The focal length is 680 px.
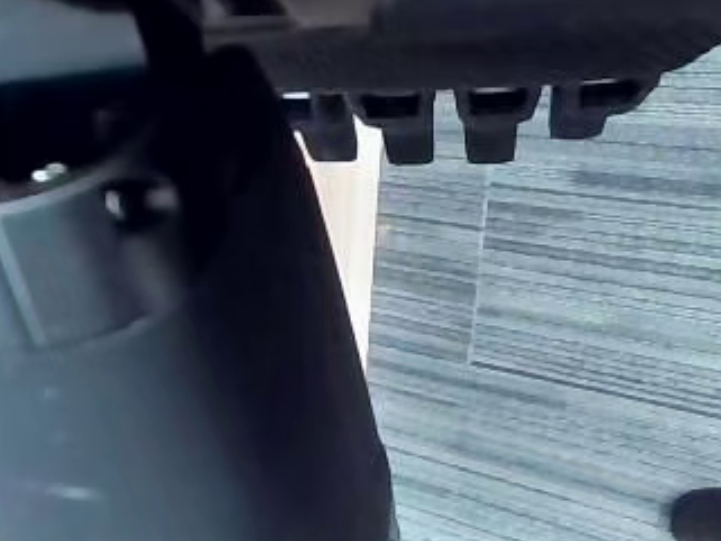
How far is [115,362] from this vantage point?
0.191 feet

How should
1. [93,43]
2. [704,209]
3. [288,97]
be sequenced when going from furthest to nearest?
[704,209] > [288,97] > [93,43]

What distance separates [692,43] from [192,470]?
0.211 ft

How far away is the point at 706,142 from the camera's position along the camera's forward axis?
0.524 metres

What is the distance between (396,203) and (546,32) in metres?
0.610

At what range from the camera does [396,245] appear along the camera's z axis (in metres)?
0.679

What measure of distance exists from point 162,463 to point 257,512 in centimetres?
1.1

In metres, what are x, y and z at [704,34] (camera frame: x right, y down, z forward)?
(0.033, -0.023, 0.064)

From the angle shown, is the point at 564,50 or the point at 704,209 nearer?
the point at 564,50

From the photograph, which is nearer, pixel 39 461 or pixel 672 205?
pixel 39 461

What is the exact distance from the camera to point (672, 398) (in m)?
0.571

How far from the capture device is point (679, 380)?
567 mm

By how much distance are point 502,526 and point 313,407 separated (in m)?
0.670

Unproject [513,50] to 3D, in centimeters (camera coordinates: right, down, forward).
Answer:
(1.6, -2.3, 6.9)

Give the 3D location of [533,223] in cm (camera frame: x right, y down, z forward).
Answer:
(15.8, -4.3, 60.6)

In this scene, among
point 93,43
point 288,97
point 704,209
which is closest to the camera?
point 93,43

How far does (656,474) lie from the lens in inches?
23.22

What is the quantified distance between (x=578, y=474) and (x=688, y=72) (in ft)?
1.218

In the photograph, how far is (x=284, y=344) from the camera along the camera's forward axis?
0.218 feet

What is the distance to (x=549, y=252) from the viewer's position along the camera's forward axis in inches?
23.79

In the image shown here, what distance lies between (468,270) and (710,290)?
0.704 feet

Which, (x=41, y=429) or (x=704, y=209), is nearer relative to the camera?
(x=41, y=429)

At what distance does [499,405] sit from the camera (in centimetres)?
65.4
